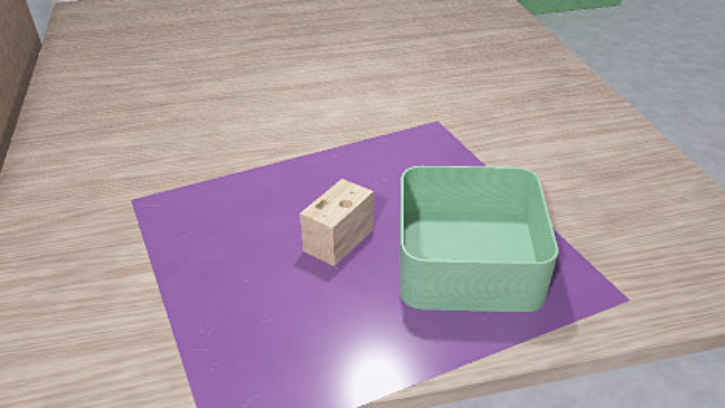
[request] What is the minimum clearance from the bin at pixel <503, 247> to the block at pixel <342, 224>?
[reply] 3.3 cm
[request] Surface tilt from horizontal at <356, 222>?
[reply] 90 degrees
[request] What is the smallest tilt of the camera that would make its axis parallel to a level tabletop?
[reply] 38 degrees
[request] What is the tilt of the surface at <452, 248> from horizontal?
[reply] 0 degrees
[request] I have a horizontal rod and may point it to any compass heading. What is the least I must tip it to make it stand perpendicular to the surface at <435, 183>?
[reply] 0 degrees
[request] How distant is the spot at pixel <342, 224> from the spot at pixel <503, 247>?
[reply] 20.3 cm
